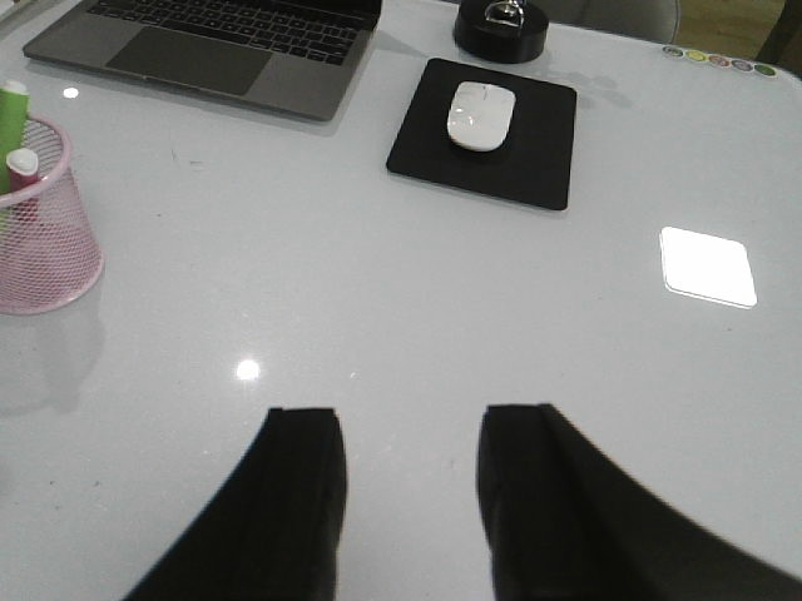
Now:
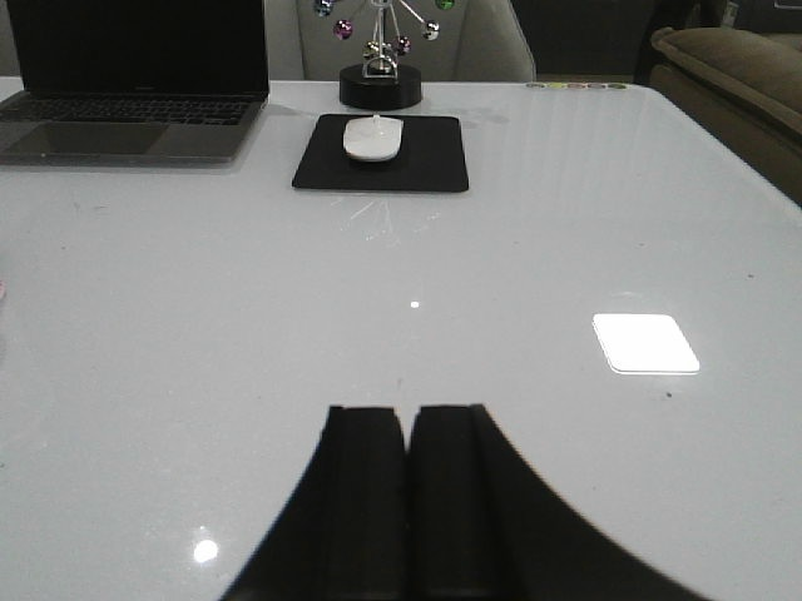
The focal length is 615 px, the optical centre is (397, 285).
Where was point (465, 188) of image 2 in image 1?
[563, 206]
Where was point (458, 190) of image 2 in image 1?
[555, 208]
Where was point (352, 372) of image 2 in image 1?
[411, 439]
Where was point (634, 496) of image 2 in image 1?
out of view
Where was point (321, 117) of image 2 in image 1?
[430, 61]
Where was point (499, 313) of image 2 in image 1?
[564, 392]
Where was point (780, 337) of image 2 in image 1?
out of view
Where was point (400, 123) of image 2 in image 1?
[512, 99]
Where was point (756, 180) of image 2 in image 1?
out of view
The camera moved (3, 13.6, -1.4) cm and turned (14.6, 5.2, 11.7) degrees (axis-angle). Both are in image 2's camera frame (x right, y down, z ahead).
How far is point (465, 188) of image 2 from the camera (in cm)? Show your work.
Match in image 1: (563, 206)
Lens distortion: small
Corrected for the turn = (563, 206) rotated by (-14.6, -5.2, -11.7) degrees = (501, 337)
Parallax in y = 337 − 188 = 149 px
Pixels from centre = 337 − 285 = 52 px
Depth = (focal length × move down − pixels from centre × move ahead) ÷ parallax = (615 × 13.6 − 52 × (-1.4)) ÷ 149 = (8364 − (-72.8)) ÷ 149 = 8436.8 ÷ 149 = 56.6 cm
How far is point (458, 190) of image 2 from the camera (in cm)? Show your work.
Match in image 1: (555, 208)
Lens distortion: small
Corrected for the turn = (555, 208) rotated by (-14.6, -5.2, -11.7) degrees = (494, 340)
Parallax in y = 340 − 190 = 150 px
Pixels from centre = 340 − 285 = 55 px
Depth = (focal length × move down − pixels from centre × move ahead) ÷ parallax = (615 × 13.6 − 55 × (-1.4)) ÷ 150 = (8364 − (-77)) ÷ 150 = 8441 ÷ 150 = 56.3 cm
